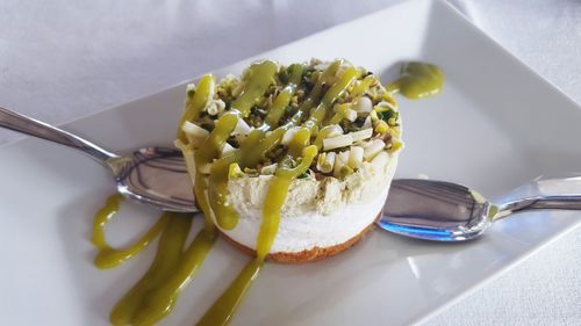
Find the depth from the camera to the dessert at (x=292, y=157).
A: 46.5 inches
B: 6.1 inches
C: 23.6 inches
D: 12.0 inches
D: 12.0 inches

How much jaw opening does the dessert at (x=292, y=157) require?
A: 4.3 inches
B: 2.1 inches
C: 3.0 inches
C: 3.0 inches

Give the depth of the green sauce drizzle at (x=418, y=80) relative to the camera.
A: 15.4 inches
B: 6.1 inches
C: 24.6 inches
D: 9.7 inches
A: 15.4 inches

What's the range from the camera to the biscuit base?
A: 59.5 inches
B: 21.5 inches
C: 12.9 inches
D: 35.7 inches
C: 12.9 inches

